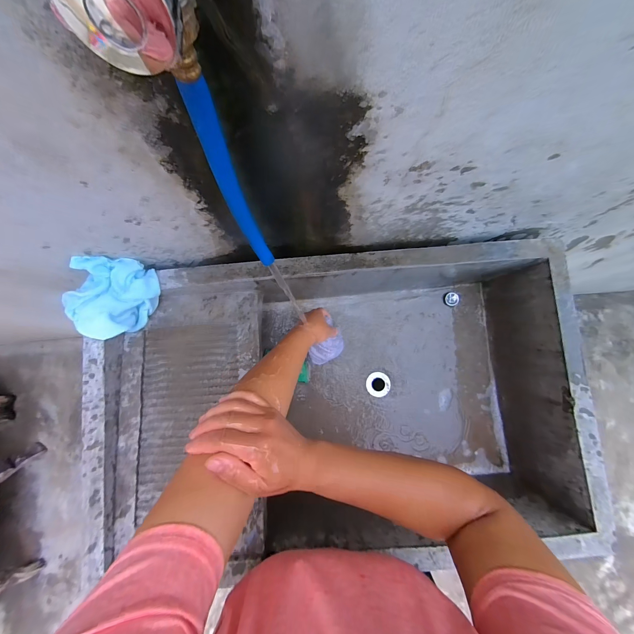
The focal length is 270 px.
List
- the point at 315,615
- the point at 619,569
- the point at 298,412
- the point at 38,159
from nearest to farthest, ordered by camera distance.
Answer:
the point at 315,615 < the point at 38,159 < the point at 298,412 < the point at 619,569

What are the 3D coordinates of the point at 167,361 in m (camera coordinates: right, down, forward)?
(-0.290, 0.087, 0.523)

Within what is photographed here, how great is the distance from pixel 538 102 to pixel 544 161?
0.11 m

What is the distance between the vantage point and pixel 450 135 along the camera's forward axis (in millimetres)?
251

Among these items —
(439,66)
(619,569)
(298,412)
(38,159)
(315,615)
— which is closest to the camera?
(439,66)

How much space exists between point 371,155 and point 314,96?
0.09m

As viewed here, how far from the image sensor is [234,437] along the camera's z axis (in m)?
0.27

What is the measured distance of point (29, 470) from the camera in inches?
51.03

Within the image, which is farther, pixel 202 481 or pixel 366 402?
pixel 366 402

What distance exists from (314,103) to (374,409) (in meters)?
0.62

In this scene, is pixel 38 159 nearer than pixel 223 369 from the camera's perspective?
Yes

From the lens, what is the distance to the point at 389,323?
0.68 meters

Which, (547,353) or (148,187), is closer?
(148,187)

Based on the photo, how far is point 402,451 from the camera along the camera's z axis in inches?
25.18

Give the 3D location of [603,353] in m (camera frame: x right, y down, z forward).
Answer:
(1.392, 0.176, 1.306)

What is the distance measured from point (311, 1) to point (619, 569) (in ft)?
6.67

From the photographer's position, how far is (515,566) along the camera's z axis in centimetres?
23.6

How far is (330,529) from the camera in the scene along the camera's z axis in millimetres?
494

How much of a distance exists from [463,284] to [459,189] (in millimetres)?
392

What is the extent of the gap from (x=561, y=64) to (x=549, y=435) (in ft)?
1.92

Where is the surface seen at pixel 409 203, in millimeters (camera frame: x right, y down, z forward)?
(127, -156, 369)

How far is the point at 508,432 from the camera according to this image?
2.041ft

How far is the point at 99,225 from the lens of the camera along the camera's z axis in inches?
13.92
